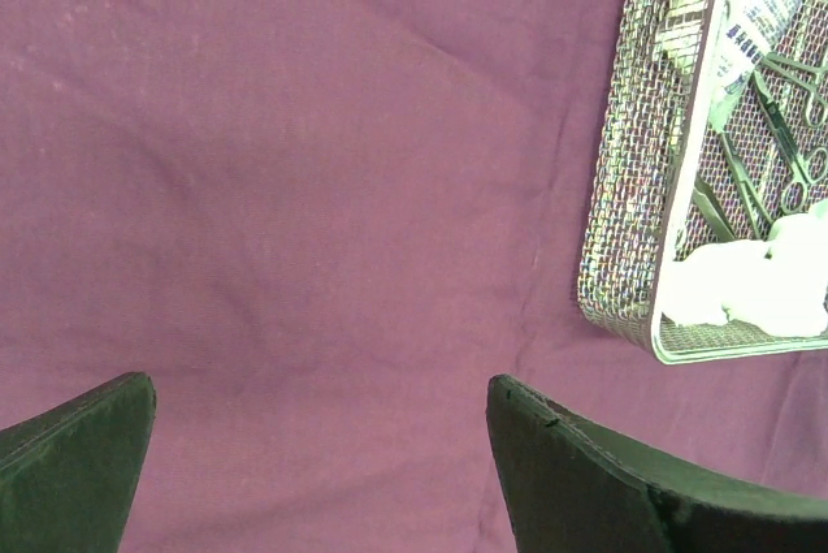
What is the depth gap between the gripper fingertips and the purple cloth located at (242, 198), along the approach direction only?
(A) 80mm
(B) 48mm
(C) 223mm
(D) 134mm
D
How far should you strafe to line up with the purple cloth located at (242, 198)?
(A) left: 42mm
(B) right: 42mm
A
